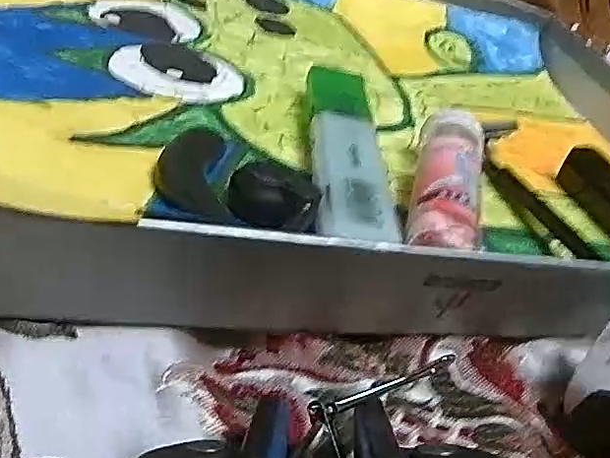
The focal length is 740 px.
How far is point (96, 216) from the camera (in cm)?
15.5
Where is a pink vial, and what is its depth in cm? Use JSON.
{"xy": [447, 190], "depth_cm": 23.2}
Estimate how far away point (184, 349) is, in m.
0.183
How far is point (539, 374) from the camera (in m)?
0.216
